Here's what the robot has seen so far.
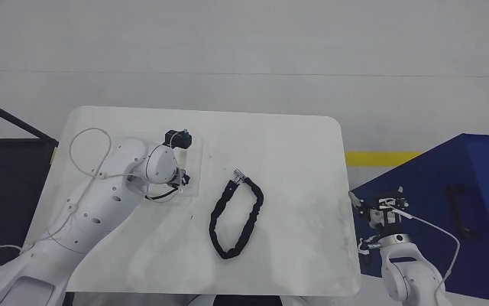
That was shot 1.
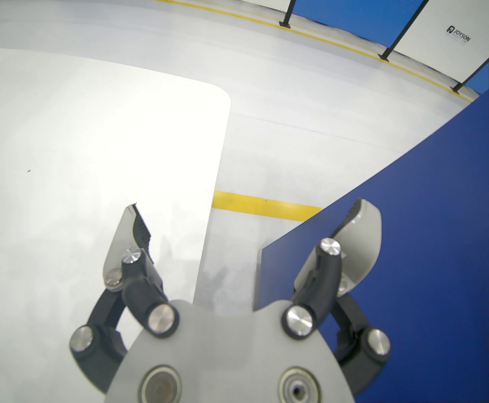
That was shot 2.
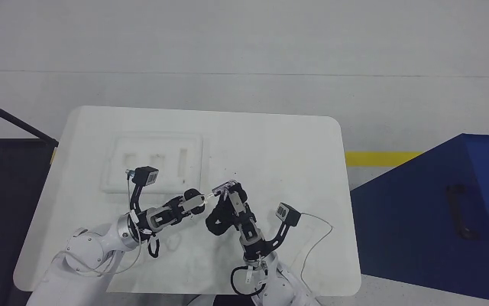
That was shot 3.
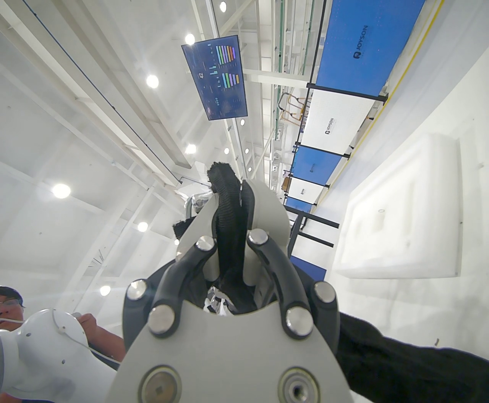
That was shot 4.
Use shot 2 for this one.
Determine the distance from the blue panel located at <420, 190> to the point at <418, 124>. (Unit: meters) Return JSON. {"result_m": 2.30}
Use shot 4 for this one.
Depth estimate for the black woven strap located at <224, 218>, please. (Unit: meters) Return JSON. {"result_m": 0.11}
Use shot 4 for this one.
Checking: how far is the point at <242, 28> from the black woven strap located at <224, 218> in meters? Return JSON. {"result_m": 5.79}
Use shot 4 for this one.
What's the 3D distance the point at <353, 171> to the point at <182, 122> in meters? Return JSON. {"result_m": 3.90}
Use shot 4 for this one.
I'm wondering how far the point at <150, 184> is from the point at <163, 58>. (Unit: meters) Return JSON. {"result_m": 2.89}
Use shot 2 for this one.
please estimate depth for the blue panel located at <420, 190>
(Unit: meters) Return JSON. {"result_m": 0.19}
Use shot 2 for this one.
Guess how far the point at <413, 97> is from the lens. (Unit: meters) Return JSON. {"result_m": 1.99}
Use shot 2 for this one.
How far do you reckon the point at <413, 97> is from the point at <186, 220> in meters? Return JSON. {"result_m": 3.00}
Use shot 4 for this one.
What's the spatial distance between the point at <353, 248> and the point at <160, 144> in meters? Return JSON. {"result_m": 4.94}
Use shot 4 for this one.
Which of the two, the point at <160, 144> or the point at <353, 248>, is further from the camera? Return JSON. {"result": "point at <160, 144>"}
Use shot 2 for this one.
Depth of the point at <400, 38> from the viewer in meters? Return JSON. {"result_m": 2.17}
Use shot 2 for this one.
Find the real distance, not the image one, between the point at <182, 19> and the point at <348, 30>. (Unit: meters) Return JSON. {"result_m": 2.13}
